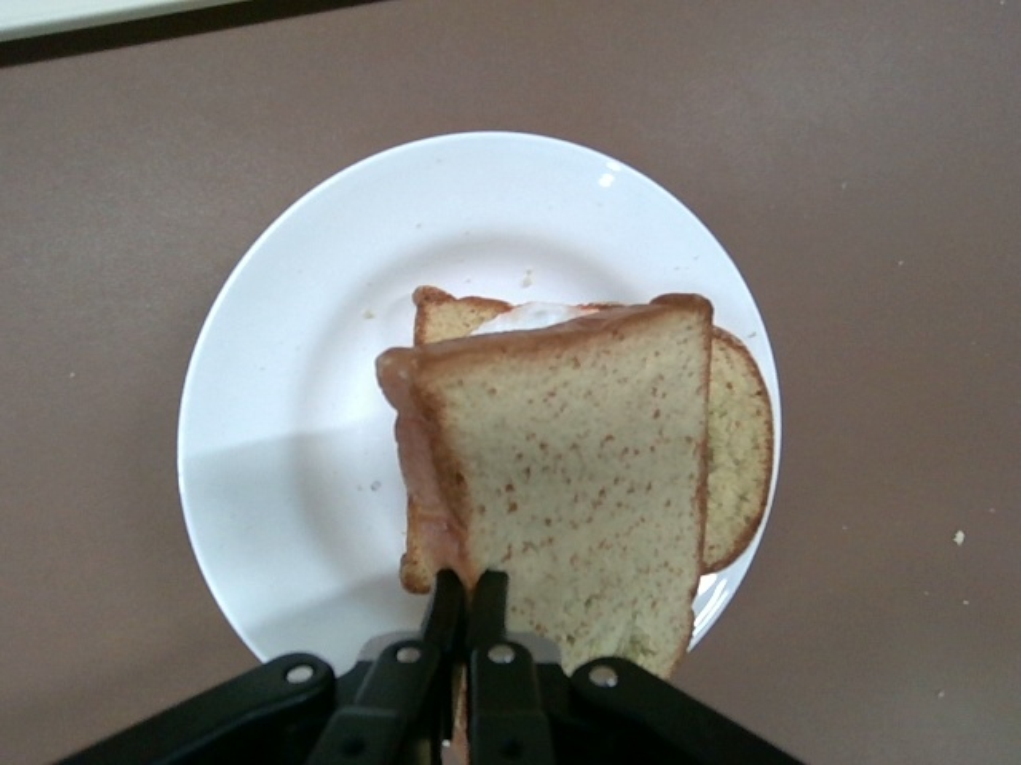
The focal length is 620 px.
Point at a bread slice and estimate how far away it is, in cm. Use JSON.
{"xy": [551, 445], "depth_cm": 17.0}
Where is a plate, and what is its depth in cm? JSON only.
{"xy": [512, 215], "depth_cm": 23.5}
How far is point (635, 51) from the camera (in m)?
0.265
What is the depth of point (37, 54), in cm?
20.9
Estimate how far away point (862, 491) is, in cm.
30.7
